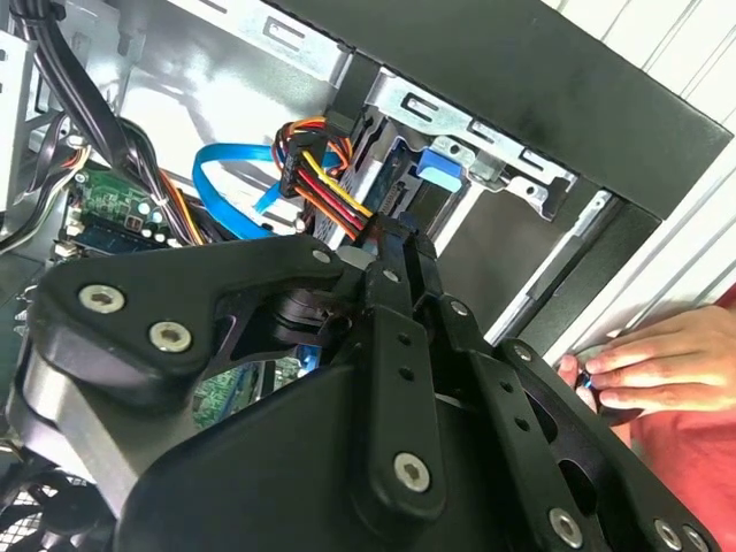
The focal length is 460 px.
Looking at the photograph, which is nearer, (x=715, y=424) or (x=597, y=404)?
(x=597, y=404)

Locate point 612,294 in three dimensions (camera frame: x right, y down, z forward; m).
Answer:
(0.228, 0.021, 0.419)

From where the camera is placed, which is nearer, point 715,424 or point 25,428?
point 25,428

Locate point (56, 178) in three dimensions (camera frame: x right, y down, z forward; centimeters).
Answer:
(-20.3, -6.2, 29.5)

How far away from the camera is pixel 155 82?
0.962 feet

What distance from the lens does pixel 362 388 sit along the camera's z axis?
81 mm

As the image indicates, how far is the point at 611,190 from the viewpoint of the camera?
16.5 cm

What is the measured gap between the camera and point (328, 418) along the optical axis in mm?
76

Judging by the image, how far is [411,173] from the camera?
0.178 m

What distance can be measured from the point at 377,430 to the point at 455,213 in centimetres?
13.2

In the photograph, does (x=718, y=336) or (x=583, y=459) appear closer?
(x=583, y=459)

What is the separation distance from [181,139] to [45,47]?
15.0 centimetres

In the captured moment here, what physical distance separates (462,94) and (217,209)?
0.295ft

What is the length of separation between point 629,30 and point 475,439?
331mm

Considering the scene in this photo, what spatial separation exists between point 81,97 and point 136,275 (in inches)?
5.61

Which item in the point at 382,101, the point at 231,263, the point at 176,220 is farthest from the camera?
the point at 176,220

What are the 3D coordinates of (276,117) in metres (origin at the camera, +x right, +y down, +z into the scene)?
(-0.062, -0.106, 0.312)

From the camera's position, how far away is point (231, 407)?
401 millimetres

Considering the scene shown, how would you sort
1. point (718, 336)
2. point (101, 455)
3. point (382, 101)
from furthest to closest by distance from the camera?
point (718, 336)
point (382, 101)
point (101, 455)

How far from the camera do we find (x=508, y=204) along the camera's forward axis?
0.262 meters

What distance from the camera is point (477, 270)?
0.267m

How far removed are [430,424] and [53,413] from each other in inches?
2.39

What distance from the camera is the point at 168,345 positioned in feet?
0.227
